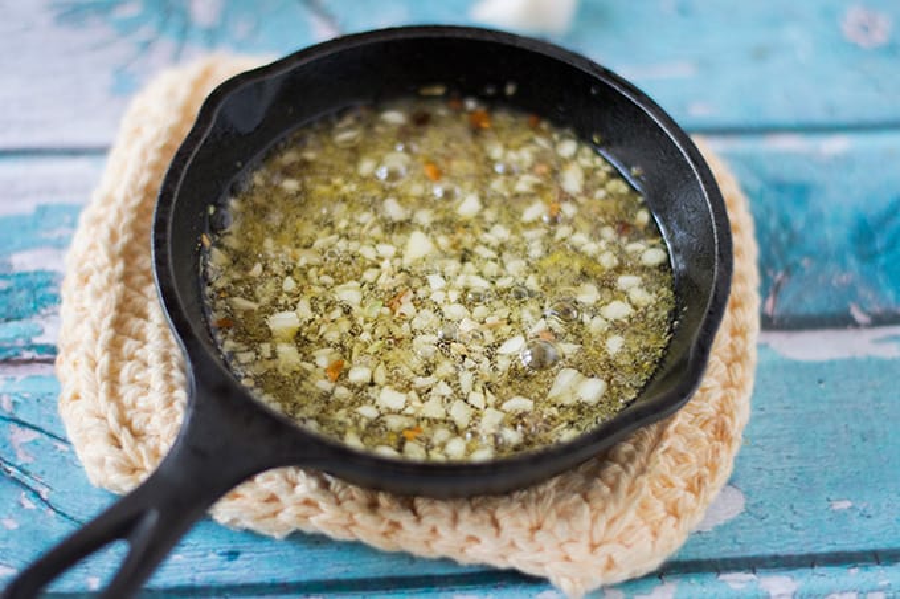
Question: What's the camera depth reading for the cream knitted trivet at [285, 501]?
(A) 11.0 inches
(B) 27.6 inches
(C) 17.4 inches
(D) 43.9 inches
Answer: C

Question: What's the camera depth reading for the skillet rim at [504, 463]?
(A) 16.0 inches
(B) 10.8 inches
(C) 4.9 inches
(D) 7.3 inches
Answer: A

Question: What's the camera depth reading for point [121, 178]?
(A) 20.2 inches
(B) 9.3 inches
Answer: A

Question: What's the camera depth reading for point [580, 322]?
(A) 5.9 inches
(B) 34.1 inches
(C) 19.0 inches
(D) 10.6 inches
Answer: C

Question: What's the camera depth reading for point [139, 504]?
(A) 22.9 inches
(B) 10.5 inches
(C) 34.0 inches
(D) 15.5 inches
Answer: D

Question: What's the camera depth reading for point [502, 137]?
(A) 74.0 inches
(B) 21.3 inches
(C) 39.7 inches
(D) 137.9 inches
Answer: B

